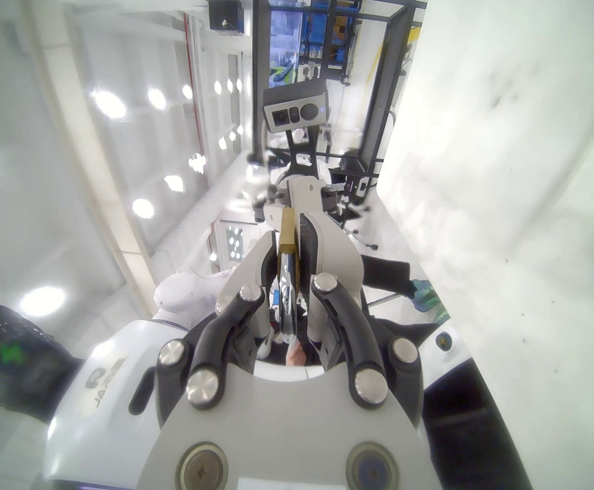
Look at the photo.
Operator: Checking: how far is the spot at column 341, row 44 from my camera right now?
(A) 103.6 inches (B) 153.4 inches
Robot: B
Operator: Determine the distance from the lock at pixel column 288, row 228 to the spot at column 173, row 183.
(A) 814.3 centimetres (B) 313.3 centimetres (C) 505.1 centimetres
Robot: C
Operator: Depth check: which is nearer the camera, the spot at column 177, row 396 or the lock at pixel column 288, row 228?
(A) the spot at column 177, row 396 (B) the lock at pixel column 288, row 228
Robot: A
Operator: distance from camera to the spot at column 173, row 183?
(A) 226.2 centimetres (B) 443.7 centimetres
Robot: B
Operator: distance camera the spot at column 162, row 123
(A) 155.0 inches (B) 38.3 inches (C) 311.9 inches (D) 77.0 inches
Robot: A
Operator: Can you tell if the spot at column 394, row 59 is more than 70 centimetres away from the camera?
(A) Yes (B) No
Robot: A
